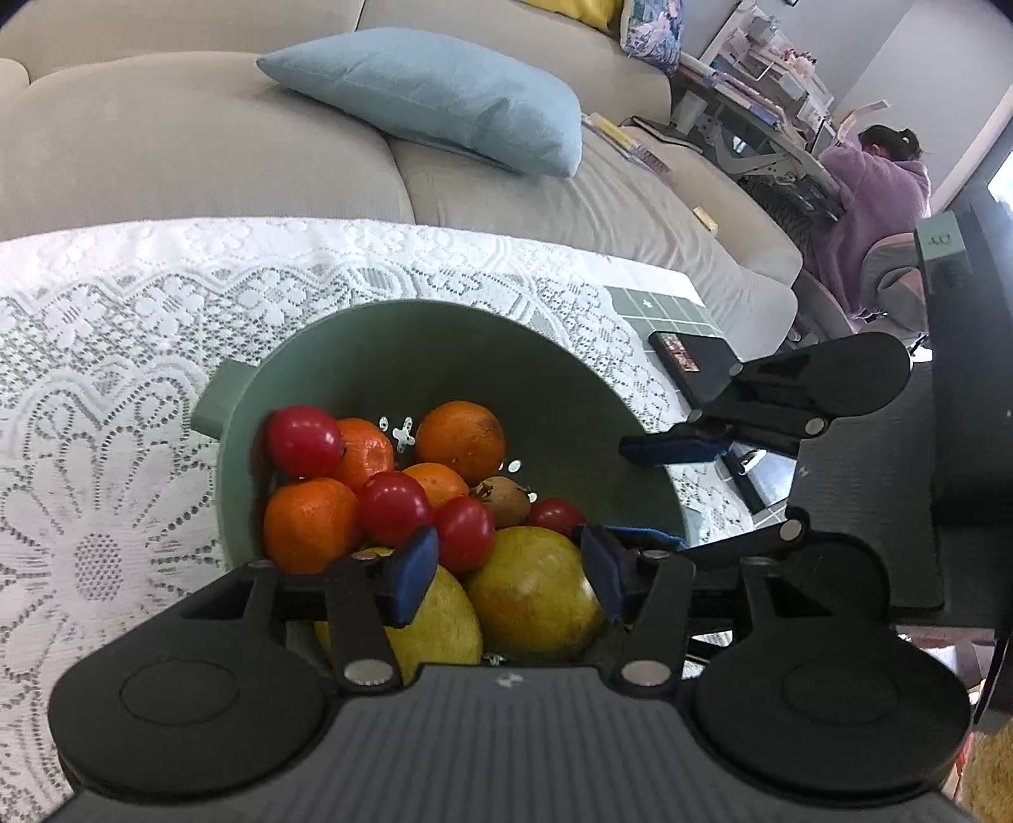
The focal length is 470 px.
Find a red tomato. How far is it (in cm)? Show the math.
Pixel: (396, 507)
Edges: (363, 527), (421, 486)
Size in pixels = sqrt((421 - 363)^2 + (527 - 486)^2) = 71 px
Real size ≈ 2.8 cm
Depth = focal length * real size / size in pixels = 470 * 2.8 / 71 = 18.5 cm
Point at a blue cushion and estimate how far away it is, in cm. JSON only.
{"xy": [434, 90], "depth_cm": 47.1}
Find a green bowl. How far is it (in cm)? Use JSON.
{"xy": [399, 358], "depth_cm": 23.1}
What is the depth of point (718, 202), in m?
0.969
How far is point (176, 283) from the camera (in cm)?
25.8
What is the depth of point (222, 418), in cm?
14.1
